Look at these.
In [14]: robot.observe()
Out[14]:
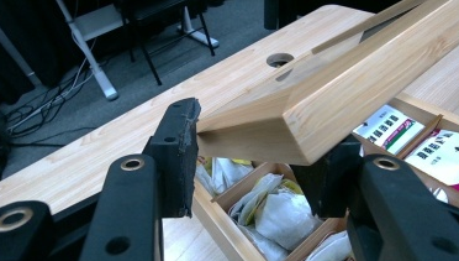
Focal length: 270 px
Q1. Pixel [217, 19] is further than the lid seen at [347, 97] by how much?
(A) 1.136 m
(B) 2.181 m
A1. B

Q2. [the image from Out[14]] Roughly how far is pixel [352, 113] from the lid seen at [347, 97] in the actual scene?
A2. 0.005 m

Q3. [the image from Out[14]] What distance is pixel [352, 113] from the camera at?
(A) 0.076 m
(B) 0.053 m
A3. A

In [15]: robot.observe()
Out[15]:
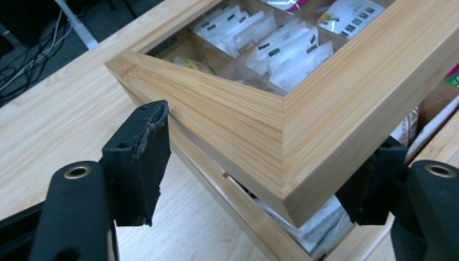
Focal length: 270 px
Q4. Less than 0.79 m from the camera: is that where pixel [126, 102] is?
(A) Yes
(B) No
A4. A

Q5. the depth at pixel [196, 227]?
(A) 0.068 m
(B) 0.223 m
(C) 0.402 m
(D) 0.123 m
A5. B

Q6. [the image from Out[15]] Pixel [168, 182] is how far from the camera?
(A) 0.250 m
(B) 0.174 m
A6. A

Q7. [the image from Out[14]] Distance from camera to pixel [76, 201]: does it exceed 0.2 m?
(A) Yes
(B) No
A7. A

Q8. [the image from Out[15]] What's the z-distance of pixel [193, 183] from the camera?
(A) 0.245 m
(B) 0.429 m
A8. A

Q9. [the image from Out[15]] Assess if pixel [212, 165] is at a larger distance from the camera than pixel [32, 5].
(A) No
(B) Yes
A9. A

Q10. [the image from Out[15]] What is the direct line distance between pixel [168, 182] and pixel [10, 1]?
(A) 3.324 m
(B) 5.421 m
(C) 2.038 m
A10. C

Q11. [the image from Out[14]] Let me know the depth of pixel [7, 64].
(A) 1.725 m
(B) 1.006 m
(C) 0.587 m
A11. A

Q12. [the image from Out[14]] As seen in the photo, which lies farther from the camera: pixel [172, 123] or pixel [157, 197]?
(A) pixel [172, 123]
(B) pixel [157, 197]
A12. A

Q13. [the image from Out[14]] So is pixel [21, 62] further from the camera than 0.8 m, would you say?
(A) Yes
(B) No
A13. A

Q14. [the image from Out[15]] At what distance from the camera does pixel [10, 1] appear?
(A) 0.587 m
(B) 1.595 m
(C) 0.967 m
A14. B

